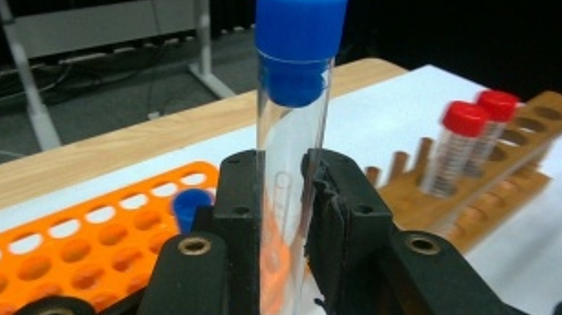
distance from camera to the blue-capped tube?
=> 5.4 cm.
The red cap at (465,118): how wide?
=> 1.7 cm.
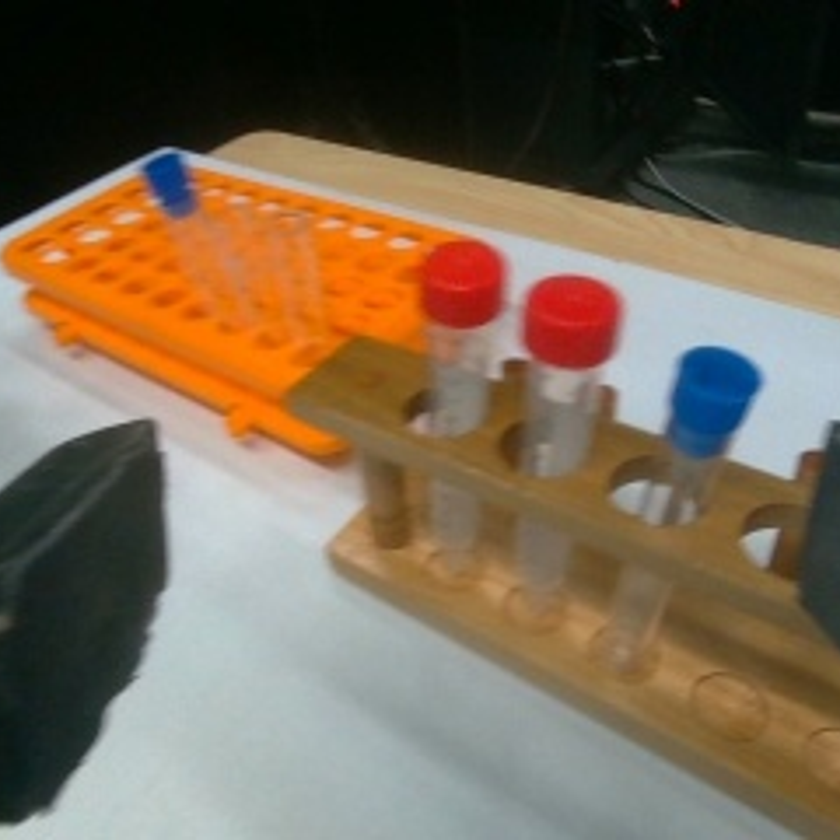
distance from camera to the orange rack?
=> 37.5 cm.
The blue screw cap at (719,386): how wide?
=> 1.4 cm.
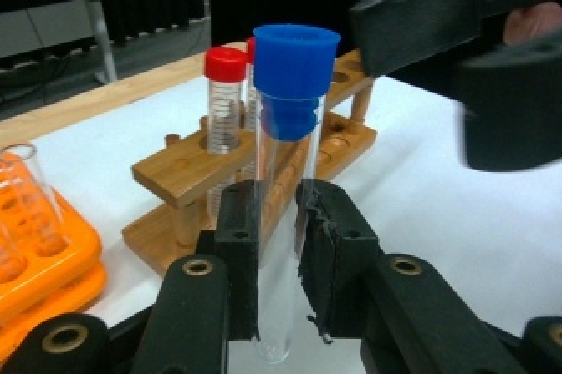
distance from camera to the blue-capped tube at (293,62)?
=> 5.5 cm.
